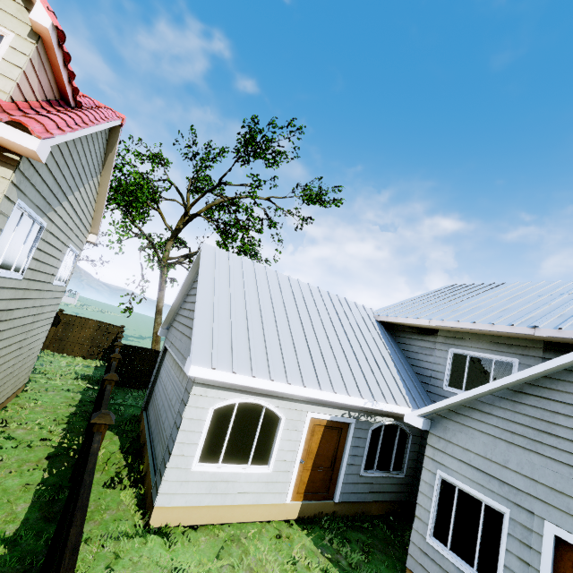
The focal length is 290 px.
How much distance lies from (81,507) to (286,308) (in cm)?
672

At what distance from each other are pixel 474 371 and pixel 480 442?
3.91 m

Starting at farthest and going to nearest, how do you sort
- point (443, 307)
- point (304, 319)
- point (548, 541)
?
point (443, 307)
point (304, 319)
point (548, 541)

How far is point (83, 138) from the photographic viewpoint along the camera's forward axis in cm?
704

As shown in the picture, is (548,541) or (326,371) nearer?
(548,541)

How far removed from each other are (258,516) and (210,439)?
236 centimetres

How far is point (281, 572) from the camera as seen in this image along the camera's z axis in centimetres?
564

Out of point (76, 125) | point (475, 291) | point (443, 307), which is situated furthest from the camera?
point (475, 291)

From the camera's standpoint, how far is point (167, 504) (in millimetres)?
5895

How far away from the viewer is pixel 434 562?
5.71 m

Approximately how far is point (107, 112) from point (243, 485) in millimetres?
10150

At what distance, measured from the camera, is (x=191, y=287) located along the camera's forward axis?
10.3 meters

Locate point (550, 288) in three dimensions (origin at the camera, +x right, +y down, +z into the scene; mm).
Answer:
(10152, 86, 11031)

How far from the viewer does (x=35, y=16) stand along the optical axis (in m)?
4.57

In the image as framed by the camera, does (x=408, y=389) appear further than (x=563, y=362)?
Yes

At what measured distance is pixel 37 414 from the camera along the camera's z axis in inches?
358

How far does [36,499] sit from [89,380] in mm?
9165

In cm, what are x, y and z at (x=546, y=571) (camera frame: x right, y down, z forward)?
(402, 441, 443)

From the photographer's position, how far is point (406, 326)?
11570 mm

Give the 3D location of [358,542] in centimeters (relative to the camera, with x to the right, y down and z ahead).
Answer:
(182, 644, 722)

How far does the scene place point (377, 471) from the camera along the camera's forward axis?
8750 mm

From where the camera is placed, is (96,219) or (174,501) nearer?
(174,501)

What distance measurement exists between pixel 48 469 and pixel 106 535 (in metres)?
2.61
